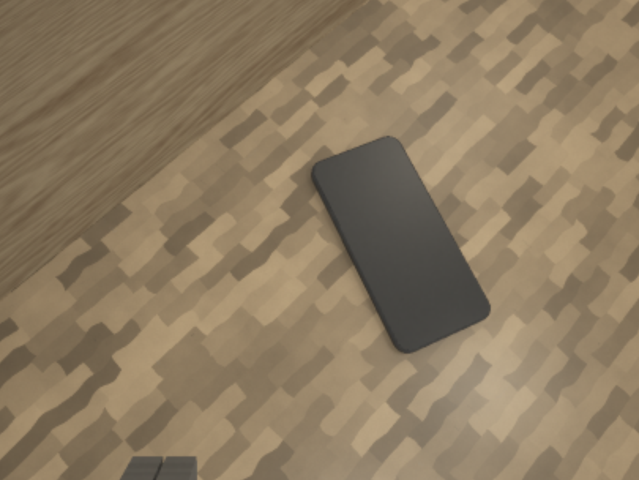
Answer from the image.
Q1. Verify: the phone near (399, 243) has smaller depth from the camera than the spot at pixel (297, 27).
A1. yes

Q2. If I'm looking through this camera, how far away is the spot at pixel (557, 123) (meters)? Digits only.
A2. 0.451

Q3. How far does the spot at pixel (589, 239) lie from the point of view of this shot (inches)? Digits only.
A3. 16.5

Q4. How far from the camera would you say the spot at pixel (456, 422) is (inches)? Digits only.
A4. 14.3

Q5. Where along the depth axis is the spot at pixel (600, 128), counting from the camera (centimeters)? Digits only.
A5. 45.4

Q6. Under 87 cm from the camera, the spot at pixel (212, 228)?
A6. yes

